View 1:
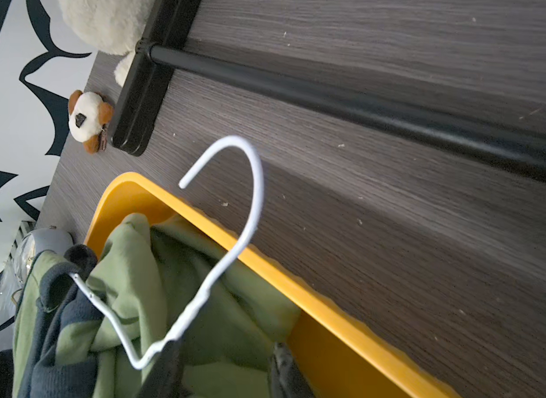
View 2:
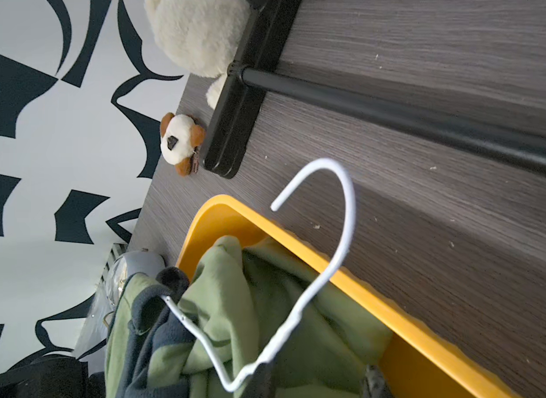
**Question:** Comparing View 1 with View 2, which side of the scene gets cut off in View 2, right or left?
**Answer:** right

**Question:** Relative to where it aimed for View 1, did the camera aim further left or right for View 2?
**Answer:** left

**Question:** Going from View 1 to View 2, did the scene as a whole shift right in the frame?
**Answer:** yes

